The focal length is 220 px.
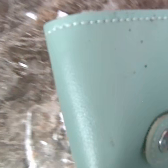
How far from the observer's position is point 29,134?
0.603 ft

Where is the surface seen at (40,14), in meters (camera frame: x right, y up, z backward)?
(-0.035, 0.055, -0.194)

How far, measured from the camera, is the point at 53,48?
0.088 m

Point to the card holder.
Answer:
(130,106)

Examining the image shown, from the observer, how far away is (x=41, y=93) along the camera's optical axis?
185mm

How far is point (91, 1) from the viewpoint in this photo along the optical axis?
0.594 feet

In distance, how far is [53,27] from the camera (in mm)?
87

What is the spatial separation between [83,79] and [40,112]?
0.360 ft

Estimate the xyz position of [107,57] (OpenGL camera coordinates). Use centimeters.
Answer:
(0.9, 0.9, -8.2)

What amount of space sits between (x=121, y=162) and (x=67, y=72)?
37mm

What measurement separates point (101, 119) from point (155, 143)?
0.88 inches

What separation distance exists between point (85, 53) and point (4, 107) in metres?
0.134

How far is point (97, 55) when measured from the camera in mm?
81

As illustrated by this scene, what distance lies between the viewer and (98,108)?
3.18 inches

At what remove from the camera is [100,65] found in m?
0.081
